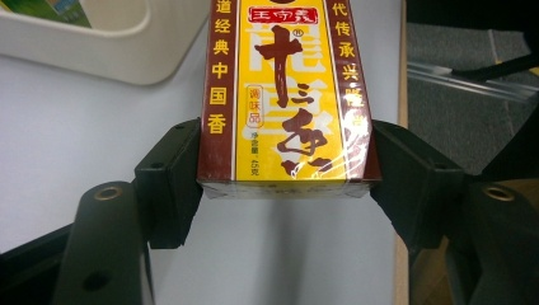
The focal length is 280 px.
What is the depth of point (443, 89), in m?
1.141
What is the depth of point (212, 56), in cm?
9.4
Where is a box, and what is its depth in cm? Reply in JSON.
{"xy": [286, 142], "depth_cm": 8.3}
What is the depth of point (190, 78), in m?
0.206
